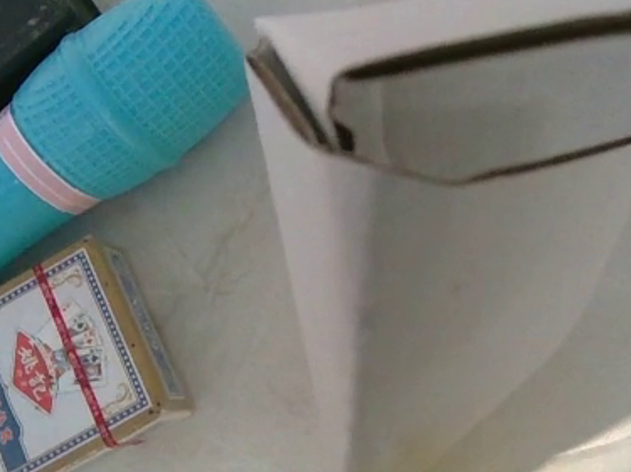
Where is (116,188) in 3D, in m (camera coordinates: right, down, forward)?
(-0.058, -0.014, 0.203)

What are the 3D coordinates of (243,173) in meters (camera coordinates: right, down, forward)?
(-0.023, -0.020, 0.216)

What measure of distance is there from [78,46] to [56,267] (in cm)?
6.4

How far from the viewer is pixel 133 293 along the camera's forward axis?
206mm

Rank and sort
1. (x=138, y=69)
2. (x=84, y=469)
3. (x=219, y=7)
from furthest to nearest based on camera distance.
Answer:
(x=219, y=7)
(x=84, y=469)
(x=138, y=69)

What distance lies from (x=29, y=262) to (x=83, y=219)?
22mm

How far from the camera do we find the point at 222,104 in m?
0.198

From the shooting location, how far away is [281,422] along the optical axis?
0.638ft

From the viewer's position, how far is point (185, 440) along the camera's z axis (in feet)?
0.657

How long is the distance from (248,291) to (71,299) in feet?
0.167

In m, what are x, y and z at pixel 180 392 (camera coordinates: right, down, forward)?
(-0.040, 0.047, 0.199)

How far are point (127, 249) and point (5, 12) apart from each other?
0.249ft

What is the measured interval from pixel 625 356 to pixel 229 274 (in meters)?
0.117

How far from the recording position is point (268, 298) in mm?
204

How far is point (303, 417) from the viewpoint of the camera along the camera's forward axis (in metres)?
0.193

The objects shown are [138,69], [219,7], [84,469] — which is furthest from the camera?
[219,7]

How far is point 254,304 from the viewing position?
0.205 meters

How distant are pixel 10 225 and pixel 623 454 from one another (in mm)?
183

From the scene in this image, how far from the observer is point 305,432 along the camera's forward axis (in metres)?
0.192

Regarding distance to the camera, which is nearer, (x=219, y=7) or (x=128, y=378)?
(x=128, y=378)

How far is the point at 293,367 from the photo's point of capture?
0.647 feet
